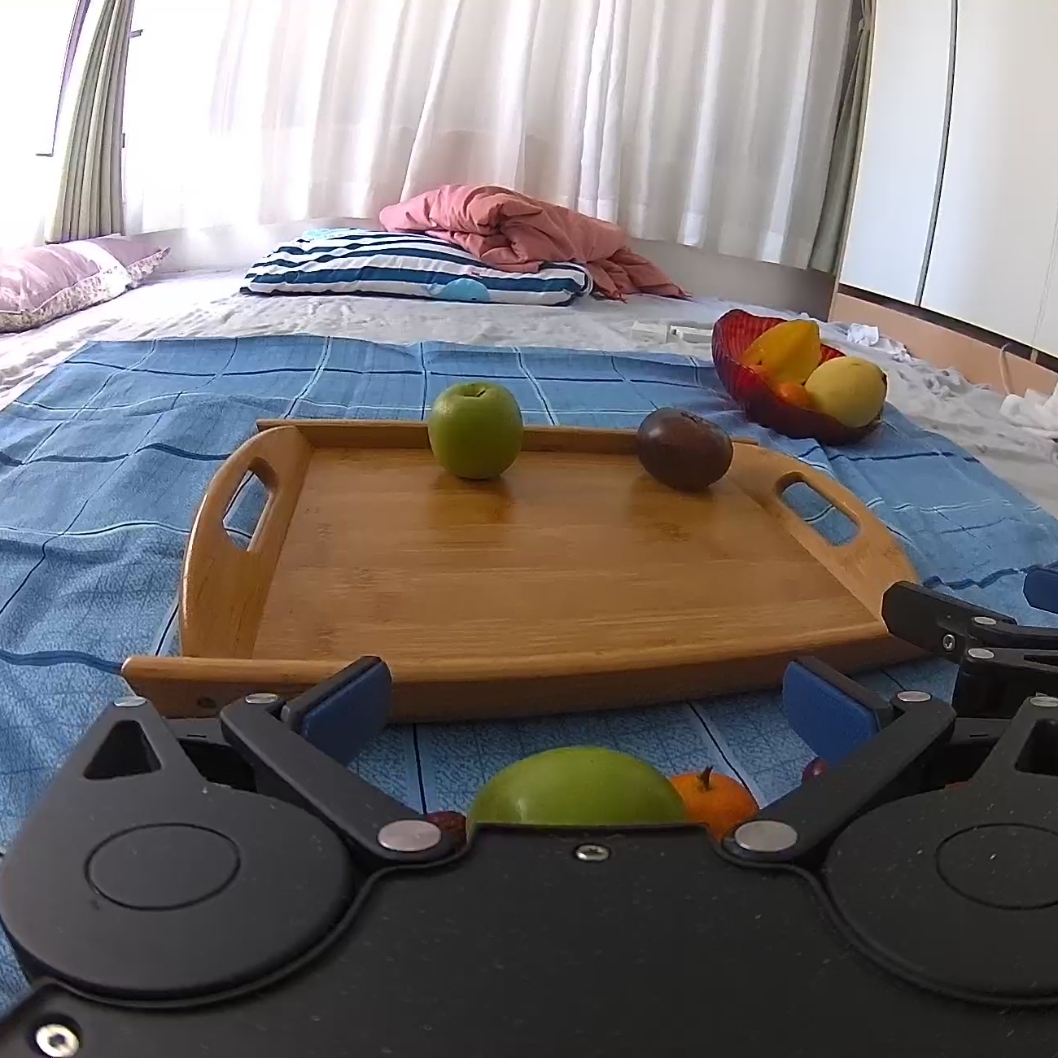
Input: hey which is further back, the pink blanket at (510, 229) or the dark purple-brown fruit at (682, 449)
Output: Farther: the pink blanket
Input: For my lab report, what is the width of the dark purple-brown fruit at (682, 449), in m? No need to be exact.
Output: The dark purple-brown fruit at (682, 449): about 0.06 m.
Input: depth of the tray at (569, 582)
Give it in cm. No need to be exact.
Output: Roughly 29 cm.
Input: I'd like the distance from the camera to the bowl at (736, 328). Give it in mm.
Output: The camera is 686 mm from the bowl at (736, 328).
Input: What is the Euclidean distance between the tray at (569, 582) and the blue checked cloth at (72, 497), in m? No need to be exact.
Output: 0.33 m or so.
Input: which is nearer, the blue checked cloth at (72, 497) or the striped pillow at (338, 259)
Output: The closer one is the blue checked cloth.
